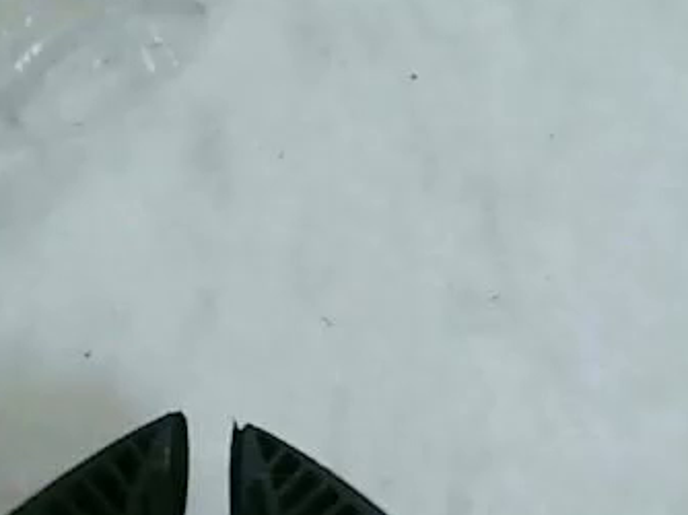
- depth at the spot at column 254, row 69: 17 cm
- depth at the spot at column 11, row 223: 15 cm
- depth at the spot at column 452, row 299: 17 cm
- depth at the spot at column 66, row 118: 16 cm
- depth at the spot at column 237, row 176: 17 cm
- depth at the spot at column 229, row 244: 16 cm
